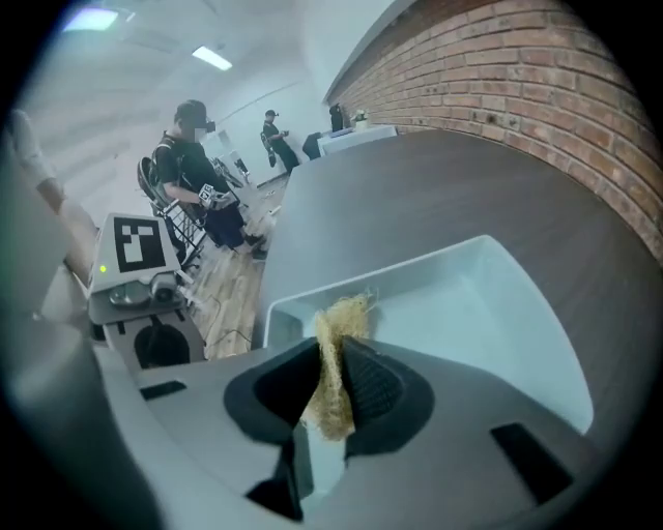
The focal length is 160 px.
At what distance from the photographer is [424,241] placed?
0.536 feet

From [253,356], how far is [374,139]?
1.441m

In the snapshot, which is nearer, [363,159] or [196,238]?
[363,159]

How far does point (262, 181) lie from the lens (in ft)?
13.103

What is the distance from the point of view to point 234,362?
0.214 ft

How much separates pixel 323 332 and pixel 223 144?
208.95 inches

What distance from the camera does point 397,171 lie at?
1.015ft

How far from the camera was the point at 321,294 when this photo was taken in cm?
12.7

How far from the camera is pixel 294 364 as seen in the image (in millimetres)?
79

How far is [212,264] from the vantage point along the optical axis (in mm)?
2170

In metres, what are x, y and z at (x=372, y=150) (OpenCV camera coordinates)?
(0.154, -0.407, 0.490)

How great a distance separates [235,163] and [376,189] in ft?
16.458

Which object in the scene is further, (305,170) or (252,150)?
(252,150)

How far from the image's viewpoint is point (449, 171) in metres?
0.250

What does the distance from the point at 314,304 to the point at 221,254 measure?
2.776 m

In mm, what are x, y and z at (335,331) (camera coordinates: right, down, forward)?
(4, 52, 110)

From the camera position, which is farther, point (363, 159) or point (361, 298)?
point (363, 159)

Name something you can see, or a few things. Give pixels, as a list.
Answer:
- pan (488, 299)
